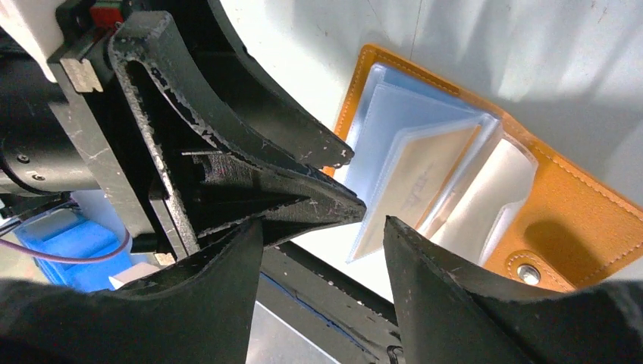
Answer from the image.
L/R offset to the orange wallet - 12.7 centimetres right
